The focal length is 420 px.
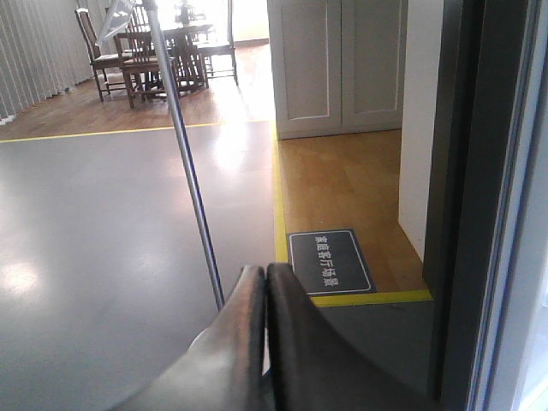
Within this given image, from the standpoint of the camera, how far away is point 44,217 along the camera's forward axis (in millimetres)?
2370

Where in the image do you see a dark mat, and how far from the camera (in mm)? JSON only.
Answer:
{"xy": [330, 261], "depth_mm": 1706}

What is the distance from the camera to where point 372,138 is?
9.550ft

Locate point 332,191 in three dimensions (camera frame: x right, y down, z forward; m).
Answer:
(0.362, 0.024, 2.255)

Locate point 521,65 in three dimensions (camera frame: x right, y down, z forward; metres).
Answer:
(0.214, -0.102, 0.355)

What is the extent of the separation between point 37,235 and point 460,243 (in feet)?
7.312

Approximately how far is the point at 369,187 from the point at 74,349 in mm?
1553

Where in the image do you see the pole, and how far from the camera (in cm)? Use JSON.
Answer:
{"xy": [187, 172], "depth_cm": 99.6}

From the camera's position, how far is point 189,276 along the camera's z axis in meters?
1.713

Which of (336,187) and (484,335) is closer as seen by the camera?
(484,335)

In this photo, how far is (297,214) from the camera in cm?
207.5

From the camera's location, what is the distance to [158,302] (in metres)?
1.597

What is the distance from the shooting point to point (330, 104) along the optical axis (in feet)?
9.822

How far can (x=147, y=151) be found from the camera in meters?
3.151

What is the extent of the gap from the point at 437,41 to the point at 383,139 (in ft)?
5.204

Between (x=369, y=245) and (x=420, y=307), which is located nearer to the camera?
(x=420, y=307)

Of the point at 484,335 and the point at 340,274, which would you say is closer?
the point at 484,335

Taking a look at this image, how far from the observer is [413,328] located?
1341 mm

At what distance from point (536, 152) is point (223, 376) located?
0.396 meters
